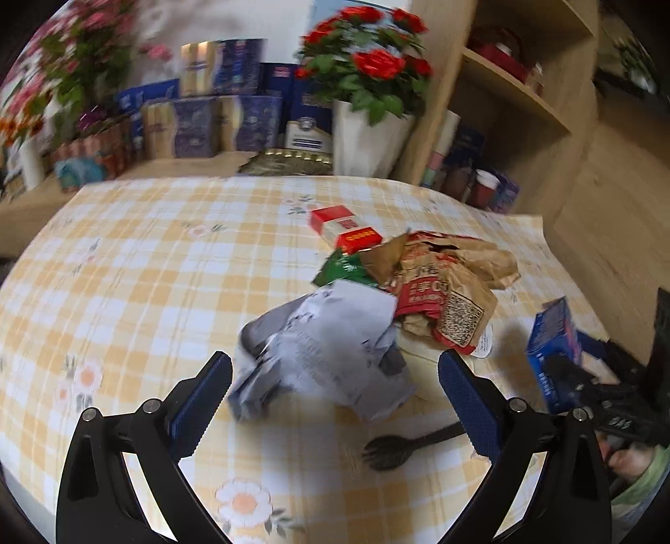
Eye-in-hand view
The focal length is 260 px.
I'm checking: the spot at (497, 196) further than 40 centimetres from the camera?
Yes.
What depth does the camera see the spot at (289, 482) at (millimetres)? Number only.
134
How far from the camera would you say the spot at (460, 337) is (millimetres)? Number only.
191
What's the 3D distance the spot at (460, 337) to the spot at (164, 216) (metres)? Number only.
0.394
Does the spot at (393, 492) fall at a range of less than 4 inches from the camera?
No.
